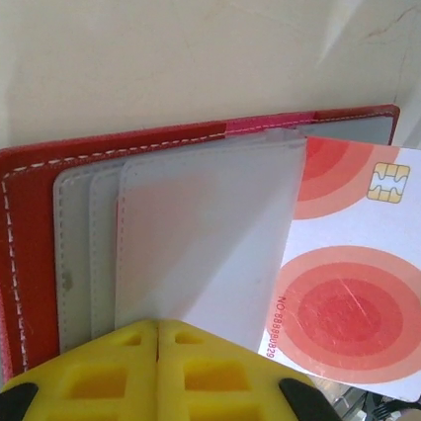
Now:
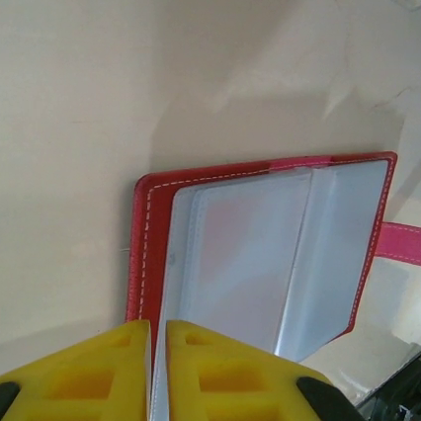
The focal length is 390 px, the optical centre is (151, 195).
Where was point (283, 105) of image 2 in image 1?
[233, 35]
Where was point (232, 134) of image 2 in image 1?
[154, 82]
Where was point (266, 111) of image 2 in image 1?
[206, 44]
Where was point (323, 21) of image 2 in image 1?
out of view
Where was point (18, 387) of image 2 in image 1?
on the gripper
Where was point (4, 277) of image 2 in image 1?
out of view
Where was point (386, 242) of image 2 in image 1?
hidden
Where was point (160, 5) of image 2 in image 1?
out of view
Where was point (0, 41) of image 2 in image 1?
out of view
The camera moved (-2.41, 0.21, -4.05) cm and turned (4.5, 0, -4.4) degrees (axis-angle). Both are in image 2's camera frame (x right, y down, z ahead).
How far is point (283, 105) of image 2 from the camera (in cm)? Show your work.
Match in image 1: (233, 35)
Lens distortion: small
Corrected for the turn = (233, 35) rotated by (-4.5, 0, 4.4) degrees = (241, 76)
Shift in x = 241 - 283 = -42 px
Pixels from centre = 241 - 151 = 90 px
Depth = (focal length * move right - pixels from centre * move ahead) / shift = (390 * (-2.41) - 90 * (-4.05)) / (-42) = (-939.9 - (-364.5)) / (-42) = -575.4 / (-42) = 13.7 cm
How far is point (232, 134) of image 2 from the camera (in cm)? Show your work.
Match in image 1: (154, 82)
Lens distortion: small
Corrected for the turn = (154, 82) rotated by (-4.5, 0, 4.4) degrees = (161, 115)
Shift in x = 161 - 232 = -71 px
Pixels from centre = 161 - 151 = 10 px
Depth = (focal length * move right - pixels from centre * move ahead) / shift = (390 * (-2.41) - 10 * (-4.05)) / (-71) = (-939.9 - (-40.5)) / (-71) = -899.4 / (-71) = 12.7 cm
